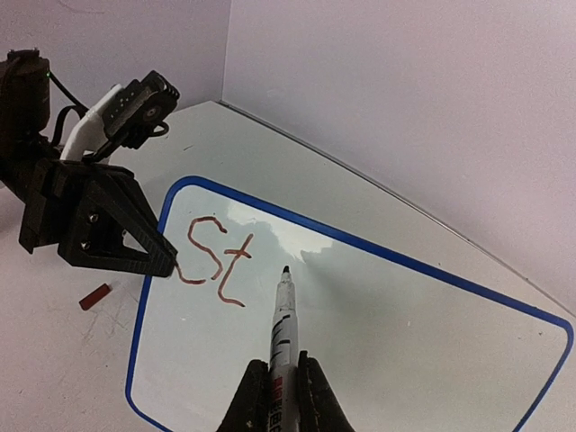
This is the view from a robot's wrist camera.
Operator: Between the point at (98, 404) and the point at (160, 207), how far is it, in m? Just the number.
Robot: 0.291
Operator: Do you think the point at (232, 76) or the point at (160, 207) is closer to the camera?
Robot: point at (160, 207)
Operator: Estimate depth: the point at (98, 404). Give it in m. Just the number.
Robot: 0.225
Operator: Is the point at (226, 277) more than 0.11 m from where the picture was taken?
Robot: yes
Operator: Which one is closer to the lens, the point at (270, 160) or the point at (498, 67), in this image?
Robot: point at (498, 67)
